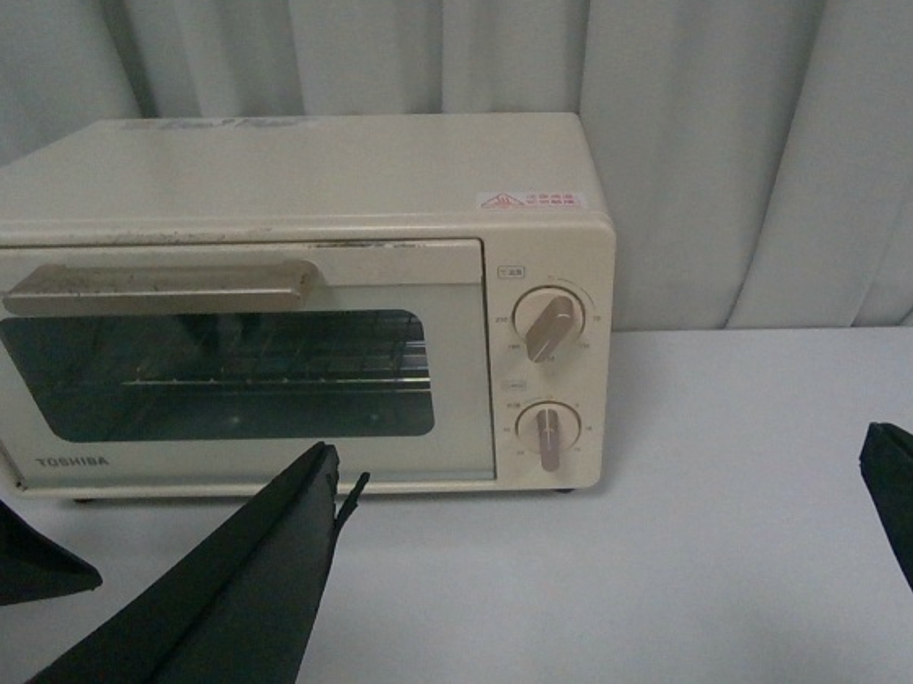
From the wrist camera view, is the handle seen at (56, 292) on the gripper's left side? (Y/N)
Y
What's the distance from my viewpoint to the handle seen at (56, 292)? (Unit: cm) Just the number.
29.1
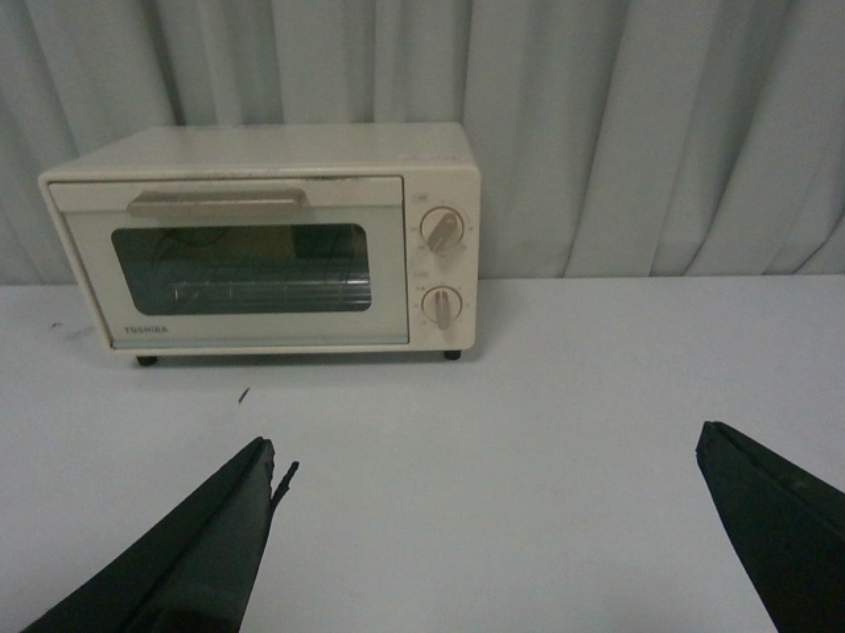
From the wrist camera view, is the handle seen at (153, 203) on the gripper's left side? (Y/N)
Y
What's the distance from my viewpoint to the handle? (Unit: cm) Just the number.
42.0
